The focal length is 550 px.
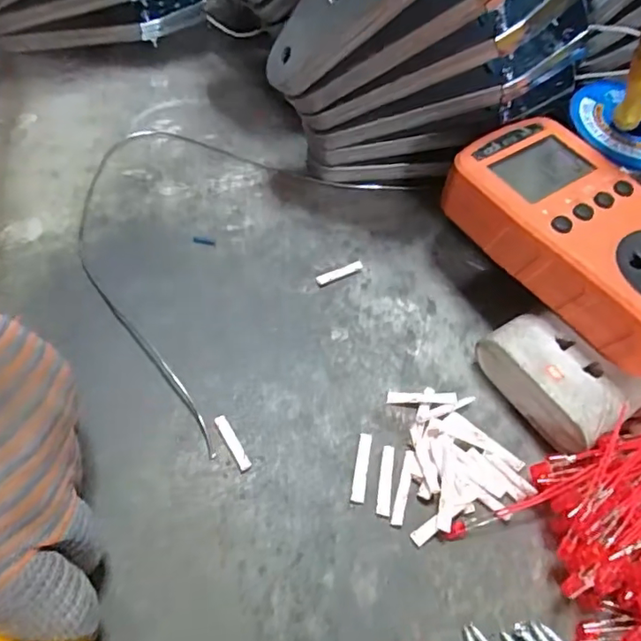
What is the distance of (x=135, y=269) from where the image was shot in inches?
10.85

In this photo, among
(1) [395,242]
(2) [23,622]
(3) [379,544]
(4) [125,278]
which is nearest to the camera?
(2) [23,622]

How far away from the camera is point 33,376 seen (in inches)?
7.09

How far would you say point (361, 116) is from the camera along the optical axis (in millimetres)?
278

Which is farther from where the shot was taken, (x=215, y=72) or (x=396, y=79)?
(x=215, y=72)

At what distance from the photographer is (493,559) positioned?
220 millimetres

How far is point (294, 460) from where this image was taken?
233 millimetres

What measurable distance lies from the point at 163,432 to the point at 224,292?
76 millimetres

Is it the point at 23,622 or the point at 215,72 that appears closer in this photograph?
the point at 23,622

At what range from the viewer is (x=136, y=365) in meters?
0.250

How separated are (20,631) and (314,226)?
21.9 centimetres

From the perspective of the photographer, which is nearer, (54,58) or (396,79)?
(396,79)

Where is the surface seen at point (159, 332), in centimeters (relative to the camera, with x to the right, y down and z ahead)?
(-7.6, 0.6, 25.9)

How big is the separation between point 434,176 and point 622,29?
0.115 m

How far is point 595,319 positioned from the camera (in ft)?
0.747

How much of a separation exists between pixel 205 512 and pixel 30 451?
7.8 cm

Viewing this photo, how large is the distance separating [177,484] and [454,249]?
18.3 cm

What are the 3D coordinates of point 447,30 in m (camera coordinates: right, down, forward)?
(0.054, -0.123, 0.234)

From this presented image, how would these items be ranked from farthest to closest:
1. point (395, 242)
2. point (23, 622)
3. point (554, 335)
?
point (395, 242) > point (554, 335) > point (23, 622)

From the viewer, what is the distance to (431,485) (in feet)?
0.746

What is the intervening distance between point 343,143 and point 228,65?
0.435ft

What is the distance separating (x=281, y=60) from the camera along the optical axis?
0.859 ft

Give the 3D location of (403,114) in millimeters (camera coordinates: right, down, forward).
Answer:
(41, -103, 276)
